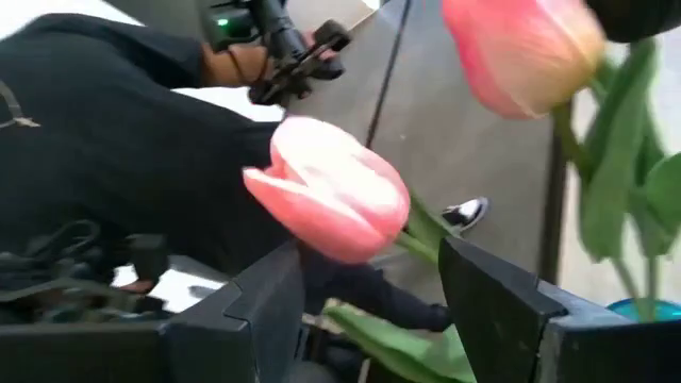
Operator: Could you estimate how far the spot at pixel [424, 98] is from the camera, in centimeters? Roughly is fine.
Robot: 205 centimeters
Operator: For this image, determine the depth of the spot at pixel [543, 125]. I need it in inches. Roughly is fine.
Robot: 53 inches
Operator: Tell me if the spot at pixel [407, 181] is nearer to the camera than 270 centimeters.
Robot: yep
